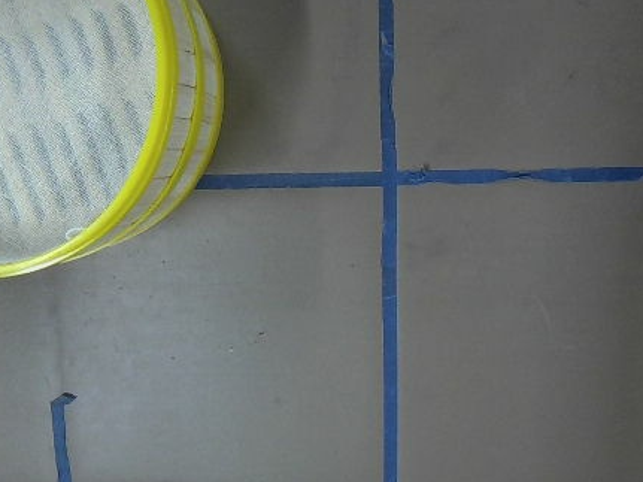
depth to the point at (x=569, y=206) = 472 mm
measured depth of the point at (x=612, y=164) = 466 mm
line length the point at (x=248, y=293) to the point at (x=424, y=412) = 155 mm
